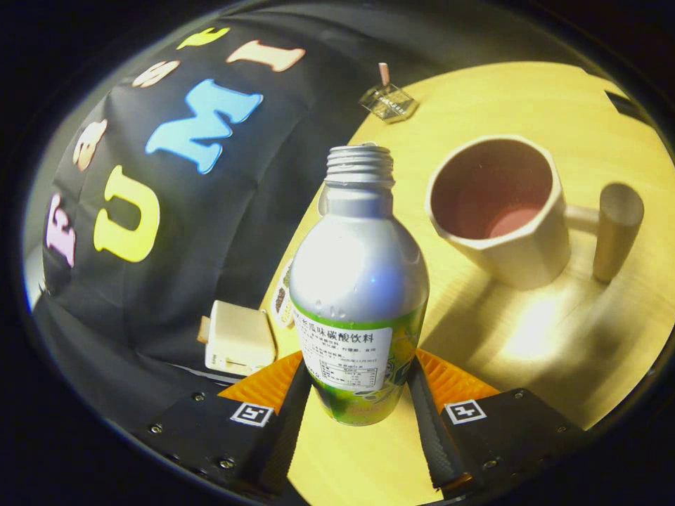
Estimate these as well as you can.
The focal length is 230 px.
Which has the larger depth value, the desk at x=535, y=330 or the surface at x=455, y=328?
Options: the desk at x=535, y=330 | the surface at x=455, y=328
the surface at x=455, y=328
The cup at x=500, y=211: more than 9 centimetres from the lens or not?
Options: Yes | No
Yes
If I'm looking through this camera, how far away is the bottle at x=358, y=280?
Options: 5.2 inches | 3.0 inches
3.0 inches
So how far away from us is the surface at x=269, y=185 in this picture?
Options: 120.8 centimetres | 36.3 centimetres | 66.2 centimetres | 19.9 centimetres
66.2 centimetres
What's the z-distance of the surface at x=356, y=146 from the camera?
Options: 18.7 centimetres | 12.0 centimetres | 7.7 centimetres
7.7 centimetres
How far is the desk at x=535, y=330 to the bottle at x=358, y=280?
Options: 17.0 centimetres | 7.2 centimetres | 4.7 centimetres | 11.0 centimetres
17.0 centimetres
